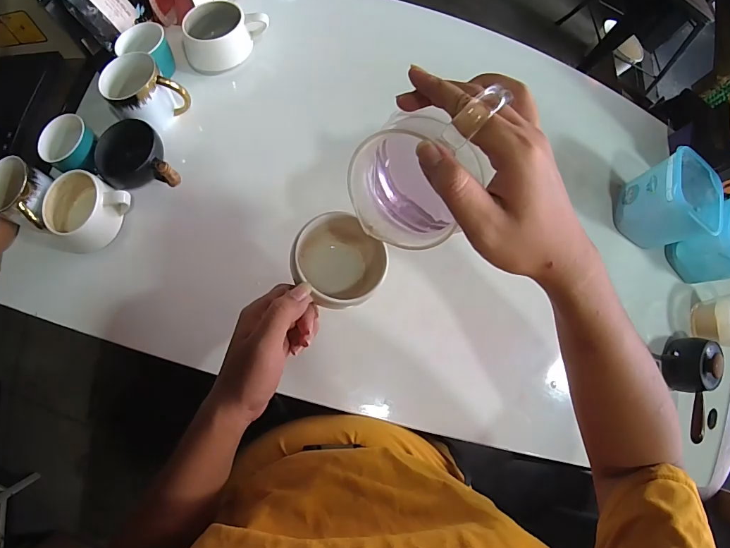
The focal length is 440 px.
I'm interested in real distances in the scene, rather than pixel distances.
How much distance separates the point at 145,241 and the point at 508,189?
436mm

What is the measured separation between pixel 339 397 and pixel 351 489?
16.5 centimetres

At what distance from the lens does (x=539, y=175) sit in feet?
0.728

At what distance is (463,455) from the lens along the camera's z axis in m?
1.496

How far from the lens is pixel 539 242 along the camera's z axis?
232mm

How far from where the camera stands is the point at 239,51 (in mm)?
497

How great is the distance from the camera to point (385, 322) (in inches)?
19.08

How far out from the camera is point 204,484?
12.17 inches

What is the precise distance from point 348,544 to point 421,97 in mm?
280

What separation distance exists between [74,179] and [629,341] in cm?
57.9

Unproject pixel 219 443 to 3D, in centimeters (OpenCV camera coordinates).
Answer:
(-11.5, 13.4, 31.2)

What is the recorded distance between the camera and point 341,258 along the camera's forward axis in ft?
1.303

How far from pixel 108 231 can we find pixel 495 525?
484mm

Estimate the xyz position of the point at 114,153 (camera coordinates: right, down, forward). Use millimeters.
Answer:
(-293, -156, 447)

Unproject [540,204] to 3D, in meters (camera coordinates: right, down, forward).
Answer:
(0.097, -0.040, 0.224)

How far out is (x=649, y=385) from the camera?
26.4cm

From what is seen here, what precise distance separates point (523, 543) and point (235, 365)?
243 millimetres

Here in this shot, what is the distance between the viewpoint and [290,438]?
0.414 meters
